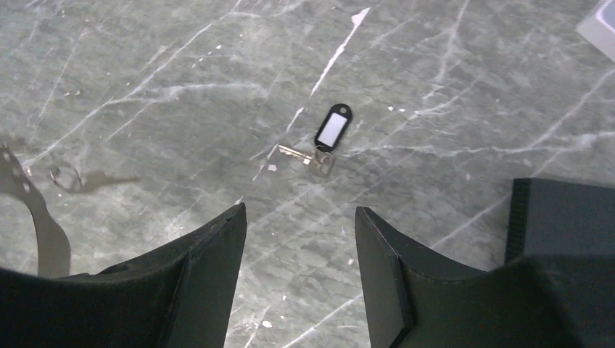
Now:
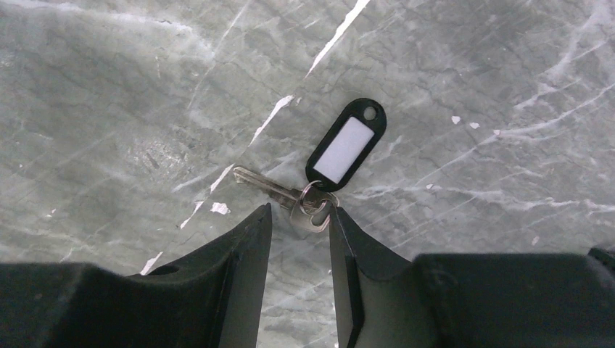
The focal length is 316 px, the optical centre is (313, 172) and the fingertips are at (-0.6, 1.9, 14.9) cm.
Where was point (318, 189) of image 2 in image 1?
[321, 150]
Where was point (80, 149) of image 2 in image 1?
[209, 143]
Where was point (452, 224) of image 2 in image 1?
[406, 168]
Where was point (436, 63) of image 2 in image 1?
[372, 83]
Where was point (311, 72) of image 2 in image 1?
[311, 95]
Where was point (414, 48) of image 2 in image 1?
[359, 78]
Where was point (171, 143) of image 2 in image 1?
[249, 136]
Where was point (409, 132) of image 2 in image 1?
[366, 117]
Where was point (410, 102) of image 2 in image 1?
[363, 103]
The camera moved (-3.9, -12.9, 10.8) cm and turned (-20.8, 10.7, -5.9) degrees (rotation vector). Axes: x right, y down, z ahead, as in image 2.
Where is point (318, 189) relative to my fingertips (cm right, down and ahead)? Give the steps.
Same point in image 1: (321, 150)
Lens distortion: small
Corrected for the turn = (321, 150) rotated by (20.8, -10.7, 5.9) degrees = (268, 23)
Disparity in y = 23 - 189 = -166 px
Pixels from centre = 23 - 172 = -149 px
Depth = (focal length * move down - pixels from centre * move ahead) / disparity = (316 * (-12.9) - (-149) * 10.8) / (-166) = (-4076.4 - (-1609.2)) / (-166) = -2467.2 / (-166) = 14.9 cm
Right of the camera = (x - centre x) * depth / focal length = (318 - 313) * 14.9 / 316 = 0.2 cm
Down from the camera = (y - centre y) * depth / focal length = (189 - 172) * 14.9 / 316 = 0.8 cm
Offset = (right, down, depth) - fingertips = (0.2, 0.8, 14.9) - (-0.6, 1.9, 14.9) = (0.8, -1.1, 0.0) cm
Would closing now pinch that exact spot? maybe
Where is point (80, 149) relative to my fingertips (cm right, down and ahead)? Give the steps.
Same point in image 1: (209, 143)
Lens distortion: small
Corrected for the turn = (209, 143) rotated by (20.8, -10.7, 5.9) degrees = (131, -9)
Disparity in y = -9 - 149 = -158 px
Pixels from centre = -9 - 172 = -181 px
Depth = (focal length * move down - pixels from centre * move ahead) / disparity = (316 * (-12.9) - (-181) * 10.8) / (-158) = (-4076.4 - (-1954.8)) / (-158) = -2121.6 / (-158) = 13.4 cm
Right of the camera = (x - centre x) * depth / focal length = (80 - 313) * 13.4 / 316 = -9.9 cm
Down from the camera = (y - centre y) * depth / focal length = (149 - 172) * 13.4 / 316 = -1.0 cm
Offset = (right, down, depth) - fingertips = (-9.9, -1.0, 13.4) - (-0.6, 1.9, 14.9) = (-9.3, -2.9, -1.5) cm
Would closing now pinch that exact spot? no
